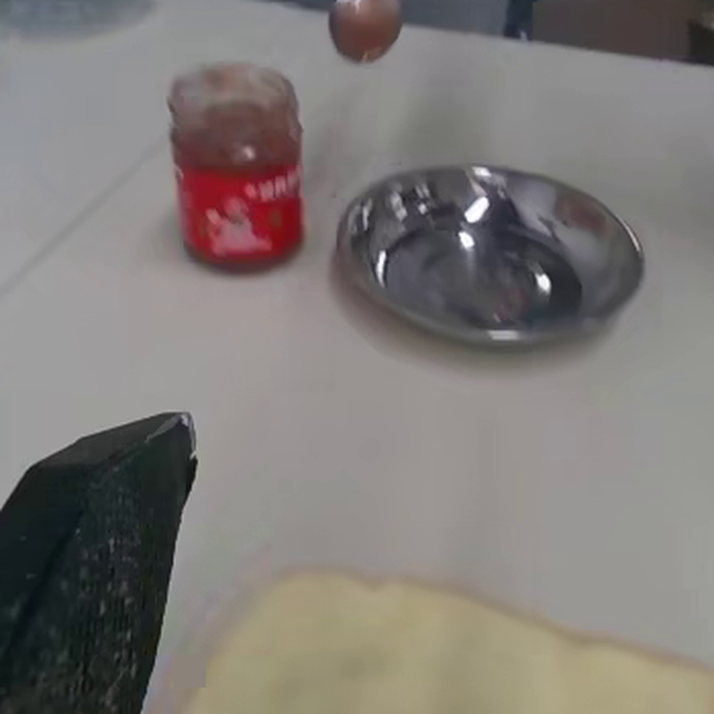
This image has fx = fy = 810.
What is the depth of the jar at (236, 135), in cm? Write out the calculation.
Real size ≈ 8.8 cm
Opposite edges: (232, 64), (244, 265)
Size in pixels = sqrt((244 - 232)^2 + (265 - 64)^2) = 201 px
Distance = focal length * real size / size in pixels = 810 * 8.8 / 201 = 35.5 cm
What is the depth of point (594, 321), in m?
0.336
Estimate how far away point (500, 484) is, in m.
0.291
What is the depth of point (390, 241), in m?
0.384
